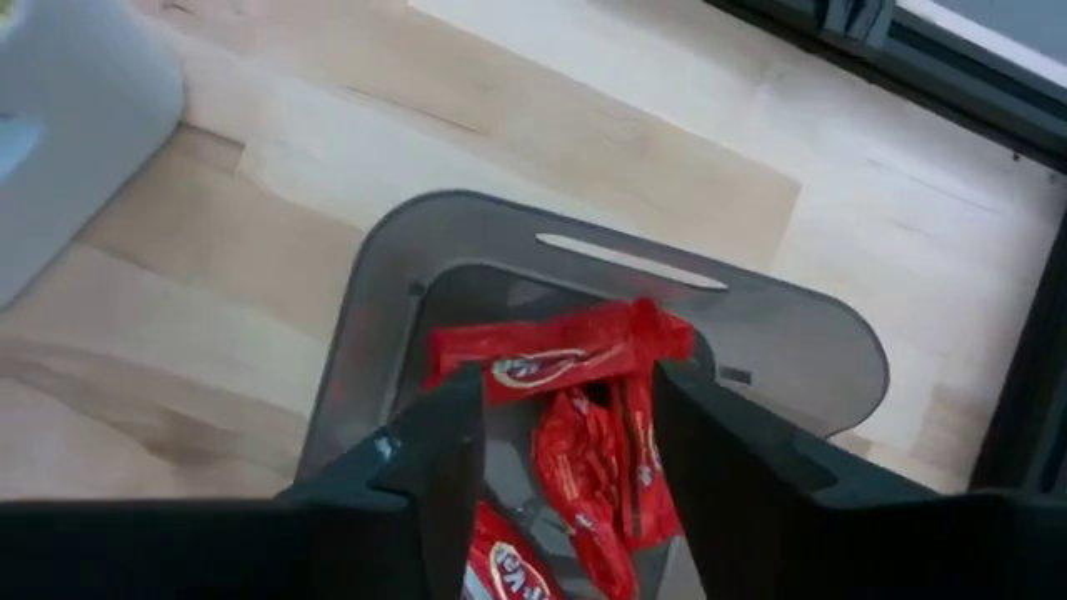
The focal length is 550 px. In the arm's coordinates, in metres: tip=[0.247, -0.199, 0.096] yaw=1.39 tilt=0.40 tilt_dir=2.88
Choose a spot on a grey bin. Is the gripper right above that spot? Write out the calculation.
Grey bin: at (374, 317)
Where the gripper would land: (554, 361)
Gap right in the image ≈ -0.049 m
Gap up in the image ≈ 0.014 m
Image right, in the arm's axes = (cos(yaw), sin(yaw)) = (cos(1.39), sin(1.39)) = (0.180, 0.984)
Image up, in the arm's axes = (-sin(yaw), cos(yaw)) = (-0.984, 0.180)
Move = gap right × image right + gap up × image up = -0.049 × (0.180, 0.984) + 0.014 × (-0.984, 0.180) = (-0.023, -0.046) m
Target = tip + move = (0.247, -0.199) + (-0.023, -0.046) = (0.224, -0.245) m
Distance to move = √((-0.023)² + (-0.046)²) = 0.051 m
Lined up (within 0.02 m)? 0.051 ≥ 0.02, so no
